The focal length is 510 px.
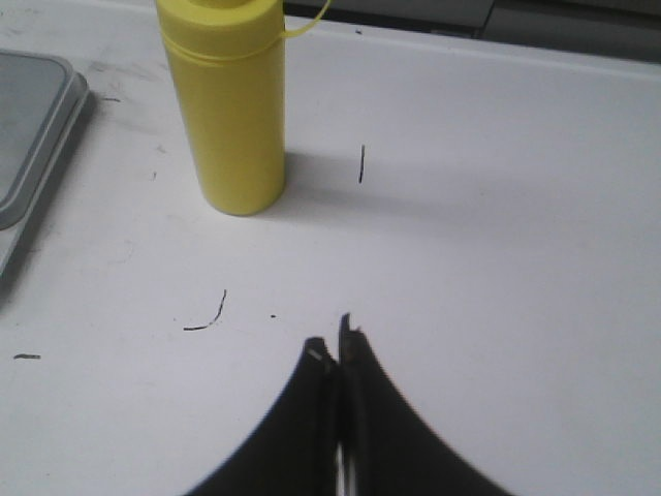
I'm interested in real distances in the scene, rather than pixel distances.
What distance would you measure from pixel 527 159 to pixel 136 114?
1.043 feet

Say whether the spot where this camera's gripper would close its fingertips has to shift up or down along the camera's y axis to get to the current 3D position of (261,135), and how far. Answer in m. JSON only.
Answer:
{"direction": "up", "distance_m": 0.092}

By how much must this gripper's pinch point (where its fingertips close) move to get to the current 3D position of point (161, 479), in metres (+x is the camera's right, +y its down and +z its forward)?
(-0.094, 0.102, 0.164)

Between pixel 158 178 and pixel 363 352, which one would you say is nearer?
pixel 363 352

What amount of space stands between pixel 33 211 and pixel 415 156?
28.5 centimetres

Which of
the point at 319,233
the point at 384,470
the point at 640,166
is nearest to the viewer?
the point at 384,470

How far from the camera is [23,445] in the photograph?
0.930 ft

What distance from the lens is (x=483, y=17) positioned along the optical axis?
48.0 centimetres

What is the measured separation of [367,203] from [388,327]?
9.9 cm

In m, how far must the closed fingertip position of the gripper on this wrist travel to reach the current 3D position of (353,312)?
0.225

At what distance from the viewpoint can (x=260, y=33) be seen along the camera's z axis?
244 millimetres

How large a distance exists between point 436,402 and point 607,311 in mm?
142

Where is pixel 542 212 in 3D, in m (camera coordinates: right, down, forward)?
(0.166, -0.018, 0.393)

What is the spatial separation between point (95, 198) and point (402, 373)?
9.65 inches

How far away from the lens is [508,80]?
465mm

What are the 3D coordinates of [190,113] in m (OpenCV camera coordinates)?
(-0.077, -0.069, 0.286)

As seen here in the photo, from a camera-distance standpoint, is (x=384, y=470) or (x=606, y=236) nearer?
(x=384, y=470)

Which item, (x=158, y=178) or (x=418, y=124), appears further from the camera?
(x=418, y=124)

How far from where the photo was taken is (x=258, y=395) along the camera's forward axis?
30.8 centimetres

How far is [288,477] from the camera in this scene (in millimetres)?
64

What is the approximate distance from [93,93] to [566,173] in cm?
38.8

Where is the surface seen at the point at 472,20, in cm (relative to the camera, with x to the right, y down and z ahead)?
(13.7, -20.3, 48.3)

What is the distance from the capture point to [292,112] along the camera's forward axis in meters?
0.425

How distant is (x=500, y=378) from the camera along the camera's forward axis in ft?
1.061

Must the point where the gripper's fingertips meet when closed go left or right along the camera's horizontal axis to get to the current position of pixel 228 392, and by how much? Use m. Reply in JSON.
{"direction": "left", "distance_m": 0.062}

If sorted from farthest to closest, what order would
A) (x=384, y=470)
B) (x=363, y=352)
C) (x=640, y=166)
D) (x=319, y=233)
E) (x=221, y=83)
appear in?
(x=640, y=166) → (x=319, y=233) → (x=221, y=83) → (x=363, y=352) → (x=384, y=470)

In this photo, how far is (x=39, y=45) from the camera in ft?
1.433
